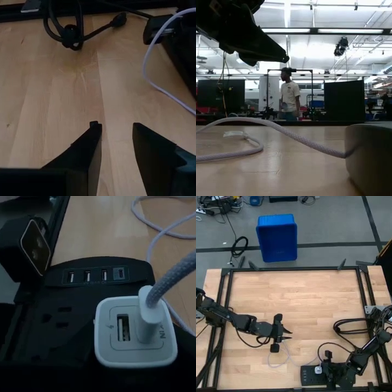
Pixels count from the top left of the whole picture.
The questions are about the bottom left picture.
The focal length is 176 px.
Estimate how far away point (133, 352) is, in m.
0.073
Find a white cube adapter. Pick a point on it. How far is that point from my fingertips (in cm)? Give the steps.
Where the fingertips would meet: at (128, 324), depth ~ 10.9 cm
White cube adapter: at (136, 332), depth ~ 7.8 cm
Forward = object depth - fingertip depth = 7.8 - 10.9 = -3.1 cm
Right of the fingertips ~ 0.1 cm
Down from the fingertips ~ -0.2 cm
Straight-line distance = sqrt(forward**2 + right**2 + down**2) = sqrt((-3.1)**2 + 0.1**2 + (-0.2)**2) = 3.1 cm
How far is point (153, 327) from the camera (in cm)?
6.8
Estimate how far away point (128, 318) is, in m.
0.082
